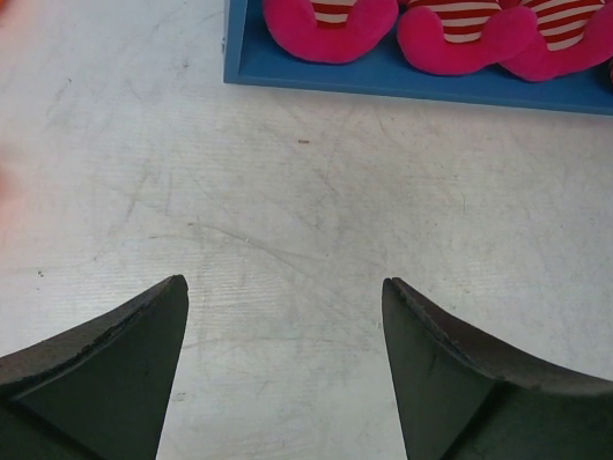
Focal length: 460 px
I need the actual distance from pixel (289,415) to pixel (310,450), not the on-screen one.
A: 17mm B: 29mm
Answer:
B
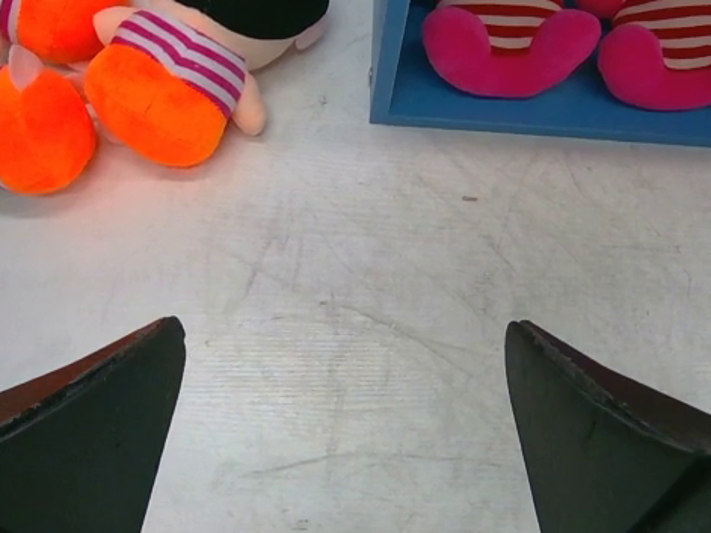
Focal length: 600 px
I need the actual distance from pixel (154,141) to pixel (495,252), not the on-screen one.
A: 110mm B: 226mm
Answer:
B
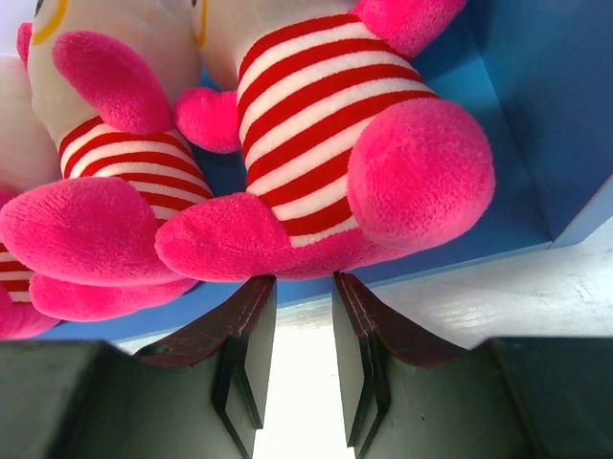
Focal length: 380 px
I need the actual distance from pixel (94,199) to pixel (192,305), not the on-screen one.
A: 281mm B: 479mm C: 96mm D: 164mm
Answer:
C
